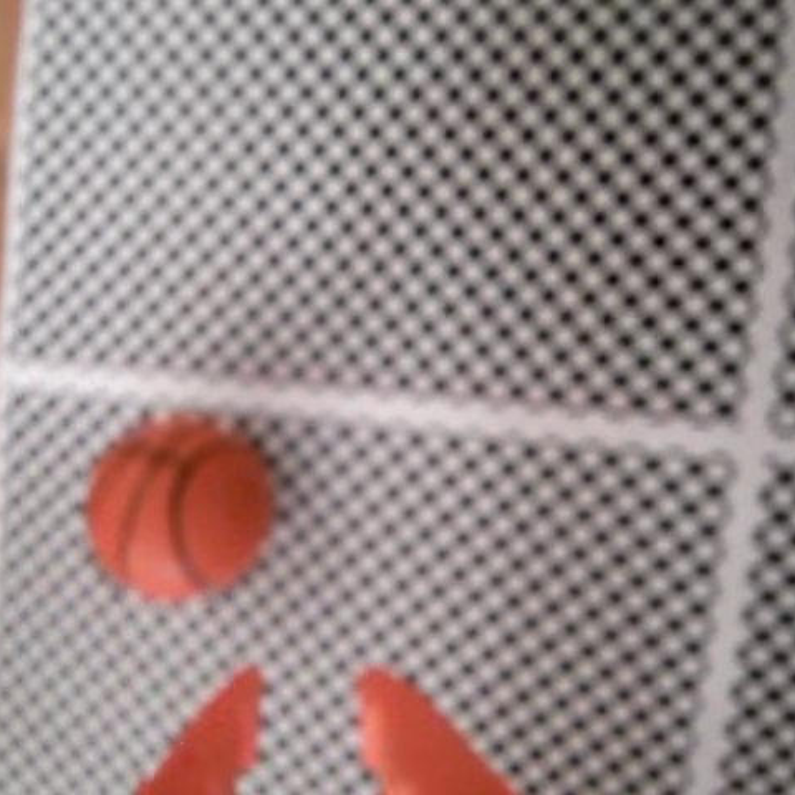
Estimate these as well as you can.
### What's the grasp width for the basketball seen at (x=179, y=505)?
roughly 2.1 in

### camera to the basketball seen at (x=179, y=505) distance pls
That's 6.2 in.

